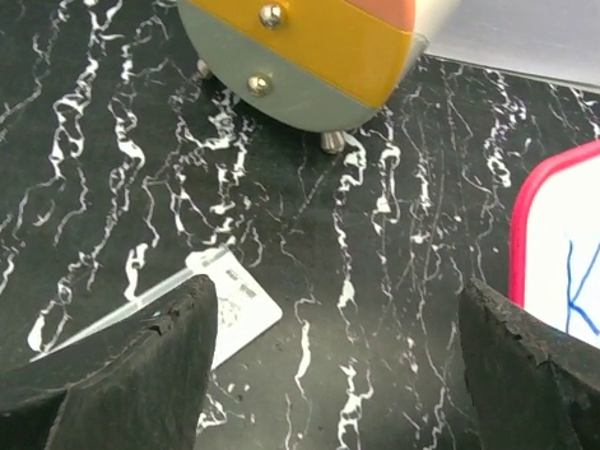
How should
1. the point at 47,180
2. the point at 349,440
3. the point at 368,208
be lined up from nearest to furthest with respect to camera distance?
1. the point at 349,440
2. the point at 47,180
3. the point at 368,208

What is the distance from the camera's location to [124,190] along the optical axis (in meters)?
0.493

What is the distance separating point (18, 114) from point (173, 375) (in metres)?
0.482

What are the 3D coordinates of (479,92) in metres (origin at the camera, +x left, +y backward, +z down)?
(-0.225, -0.671, -0.165)

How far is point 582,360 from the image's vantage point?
84 millimetres

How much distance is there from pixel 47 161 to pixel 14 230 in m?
0.073

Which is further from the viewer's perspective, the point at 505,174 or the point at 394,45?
the point at 505,174

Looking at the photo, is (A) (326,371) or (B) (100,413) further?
(A) (326,371)

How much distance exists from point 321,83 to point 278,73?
0.146 ft

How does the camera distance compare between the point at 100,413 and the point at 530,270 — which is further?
the point at 530,270

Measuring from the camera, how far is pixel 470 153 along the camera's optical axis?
1.984 feet

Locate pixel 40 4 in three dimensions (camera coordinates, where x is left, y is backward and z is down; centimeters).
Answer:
(27.4, -60.2, -23.4)

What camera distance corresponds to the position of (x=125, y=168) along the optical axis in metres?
0.506

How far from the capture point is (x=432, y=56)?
70.8 centimetres

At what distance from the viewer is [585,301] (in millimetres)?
272

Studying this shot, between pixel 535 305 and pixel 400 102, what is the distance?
0.421 metres

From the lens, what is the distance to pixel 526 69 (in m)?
0.716

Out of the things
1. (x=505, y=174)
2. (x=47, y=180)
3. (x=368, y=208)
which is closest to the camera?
(x=47, y=180)

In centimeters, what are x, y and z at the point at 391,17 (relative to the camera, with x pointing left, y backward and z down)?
(-7.0, -41.0, -15.7)

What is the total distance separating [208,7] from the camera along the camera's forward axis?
495 mm

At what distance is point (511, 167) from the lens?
606 mm

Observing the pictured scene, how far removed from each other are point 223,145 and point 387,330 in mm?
236

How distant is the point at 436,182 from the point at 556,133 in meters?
0.205
